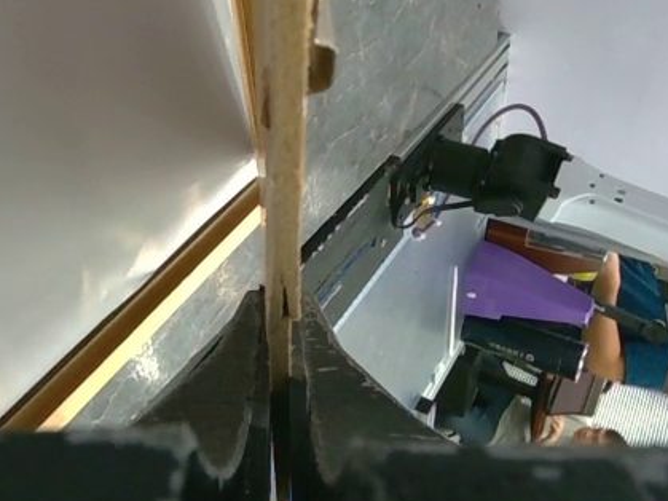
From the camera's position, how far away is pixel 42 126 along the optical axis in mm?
317

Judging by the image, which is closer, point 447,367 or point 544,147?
point 544,147

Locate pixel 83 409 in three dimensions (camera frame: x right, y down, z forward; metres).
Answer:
(-0.144, 0.091, 0.392)

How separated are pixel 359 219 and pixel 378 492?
668 millimetres

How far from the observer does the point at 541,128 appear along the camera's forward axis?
3.516 feet

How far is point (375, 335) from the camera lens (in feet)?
2.77

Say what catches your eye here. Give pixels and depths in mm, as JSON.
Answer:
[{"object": "frame rail", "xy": [133, 329], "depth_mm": 400}]

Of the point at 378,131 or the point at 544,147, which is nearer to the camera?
the point at 378,131

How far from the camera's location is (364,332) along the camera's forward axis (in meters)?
0.81

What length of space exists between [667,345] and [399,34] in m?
1.00

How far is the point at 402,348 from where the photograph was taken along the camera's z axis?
96.3 centimetres

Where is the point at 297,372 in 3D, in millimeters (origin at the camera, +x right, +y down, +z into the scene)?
(-5, 17, 99)

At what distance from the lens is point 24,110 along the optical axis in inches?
12.04

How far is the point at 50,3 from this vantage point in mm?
300

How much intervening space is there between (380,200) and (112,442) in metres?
0.70

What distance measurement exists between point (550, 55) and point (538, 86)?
0.05 metres

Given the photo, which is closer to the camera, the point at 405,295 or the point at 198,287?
the point at 198,287

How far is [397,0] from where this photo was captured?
0.63m
